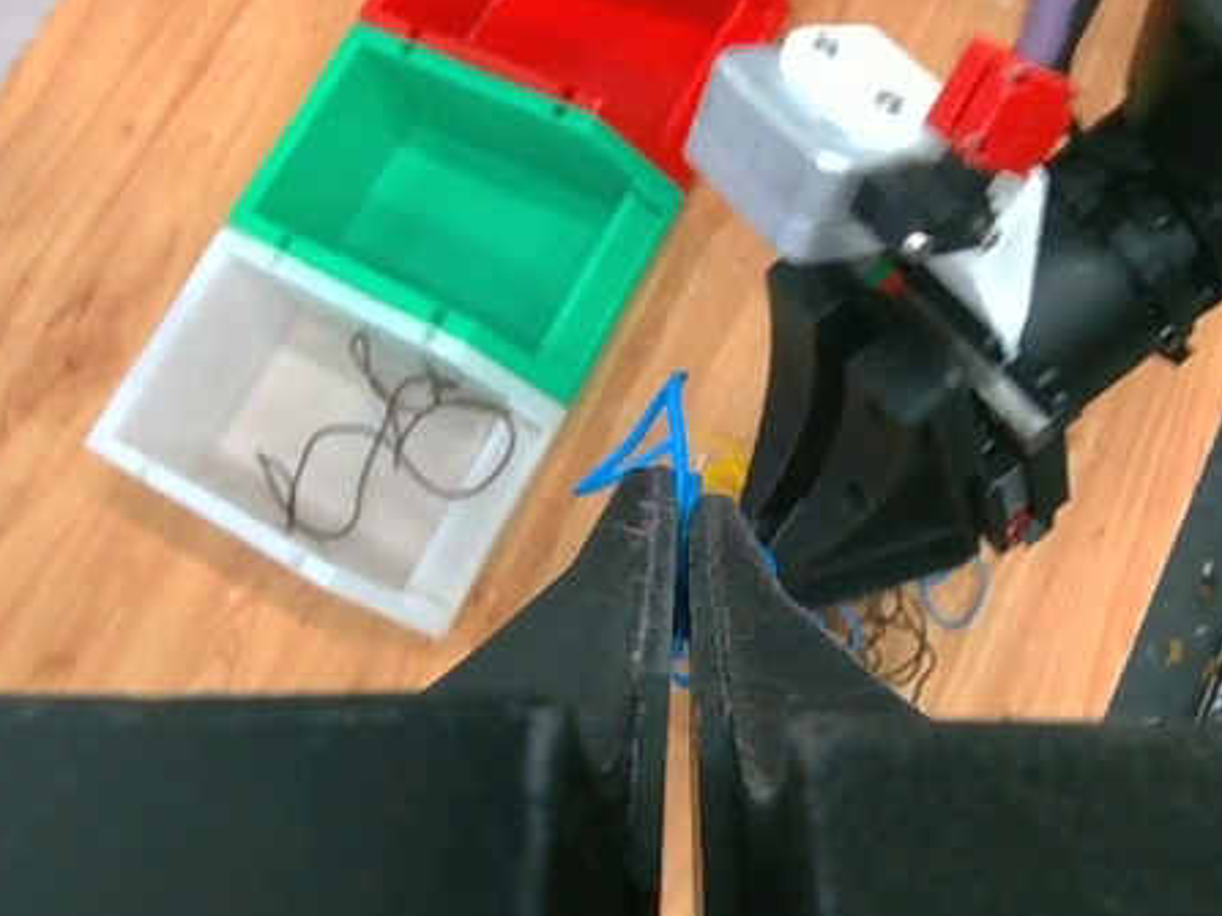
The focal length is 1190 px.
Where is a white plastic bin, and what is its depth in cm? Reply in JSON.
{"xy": [244, 384], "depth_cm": 61.0}
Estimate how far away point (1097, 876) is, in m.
0.032
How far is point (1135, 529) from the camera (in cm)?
53.3
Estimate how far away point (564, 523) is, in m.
0.573
